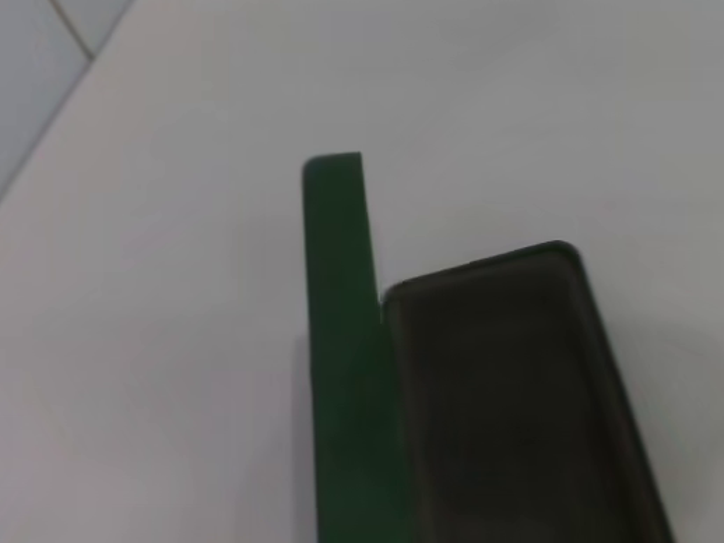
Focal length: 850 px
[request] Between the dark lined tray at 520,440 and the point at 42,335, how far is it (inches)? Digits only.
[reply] 7.2
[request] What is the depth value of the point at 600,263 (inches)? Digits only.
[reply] 10.7
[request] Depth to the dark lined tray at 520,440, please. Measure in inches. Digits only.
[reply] 9.0
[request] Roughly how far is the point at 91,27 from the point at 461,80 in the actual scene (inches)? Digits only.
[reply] 7.4
